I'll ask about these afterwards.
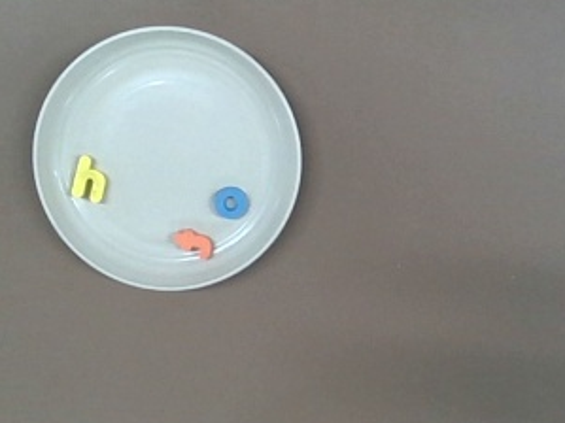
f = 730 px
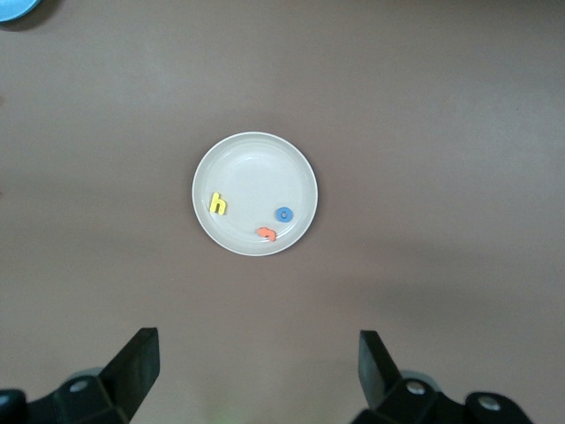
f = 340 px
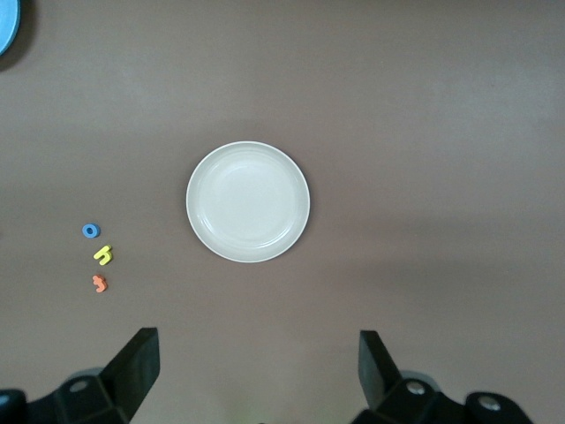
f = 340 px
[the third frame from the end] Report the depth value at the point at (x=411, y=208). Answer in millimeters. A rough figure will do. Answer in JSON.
{"answer_mm": 579}
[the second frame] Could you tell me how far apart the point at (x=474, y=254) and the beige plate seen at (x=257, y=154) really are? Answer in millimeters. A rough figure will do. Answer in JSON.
{"answer_mm": 397}
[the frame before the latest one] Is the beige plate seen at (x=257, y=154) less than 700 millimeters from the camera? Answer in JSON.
{"answer": true}
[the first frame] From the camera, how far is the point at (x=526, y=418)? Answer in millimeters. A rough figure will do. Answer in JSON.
{"answer_mm": 616}
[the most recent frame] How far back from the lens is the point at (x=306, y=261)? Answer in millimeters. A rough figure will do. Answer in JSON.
{"answer_mm": 594}
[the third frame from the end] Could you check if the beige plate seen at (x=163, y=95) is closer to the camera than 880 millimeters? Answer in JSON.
{"answer": true}
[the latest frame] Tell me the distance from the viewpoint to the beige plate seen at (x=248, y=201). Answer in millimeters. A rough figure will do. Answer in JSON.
{"answer_mm": 569}
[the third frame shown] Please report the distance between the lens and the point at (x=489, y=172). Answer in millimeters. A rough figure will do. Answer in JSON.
{"answer_mm": 560}
